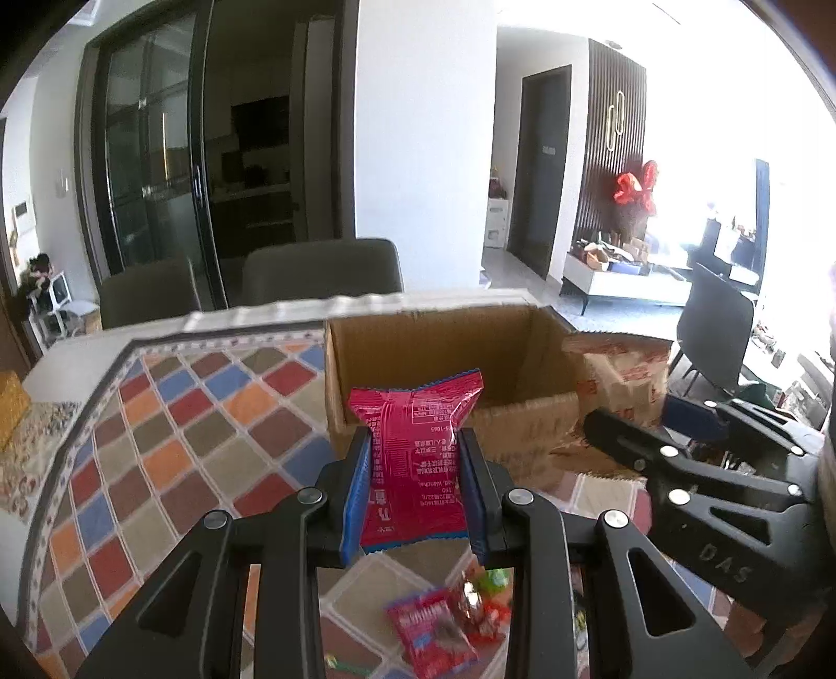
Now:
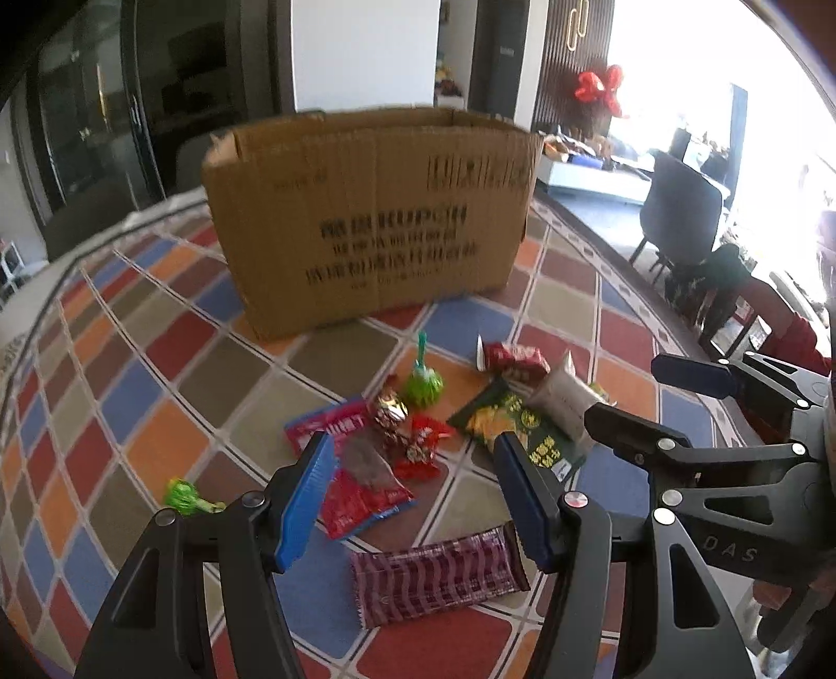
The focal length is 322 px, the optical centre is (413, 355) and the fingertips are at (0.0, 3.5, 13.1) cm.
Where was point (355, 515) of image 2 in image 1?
[439, 671]
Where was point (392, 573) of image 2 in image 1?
out of view
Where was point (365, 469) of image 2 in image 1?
[449, 641]
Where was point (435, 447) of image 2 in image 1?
[500, 622]
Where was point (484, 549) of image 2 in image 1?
out of view
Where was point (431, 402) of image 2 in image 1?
[499, 591]
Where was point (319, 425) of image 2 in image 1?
[414, 608]
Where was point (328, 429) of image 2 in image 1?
[421, 611]
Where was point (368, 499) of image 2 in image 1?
[450, 661]
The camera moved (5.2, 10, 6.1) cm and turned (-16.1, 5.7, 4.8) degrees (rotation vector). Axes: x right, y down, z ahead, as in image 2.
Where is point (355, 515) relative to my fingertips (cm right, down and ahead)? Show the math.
Match in image 1: (439, 671)
Lens distortion: too large to triangulate
Depth by eye: about 15.7 cm
Right of the camera: about -3.2 cm
Down from the camera: about 8.7 cm
Offset = (right, down, depth) - fingertips = (-3.2, 8.7, 15.7) - (0.0, 3.5, 13.1) = (-3.2, 5.2, 2.6) cm
Between the fingers? no
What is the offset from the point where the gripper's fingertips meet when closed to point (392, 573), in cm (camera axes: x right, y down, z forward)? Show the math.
Match in image 1: out of view, so can't triangulate
Depth by eye: about 14.3 cm
Right of the camera: about -1.1 cm
Down from the camera: about 11.7 cm
Offset = (right, down, depth) - fingertips = (-1.1, 11.7, 14.3) - (0.0, 3.5, 13.1) = (-1.1, 8.2, 1.2) cm
Between the fingers? no
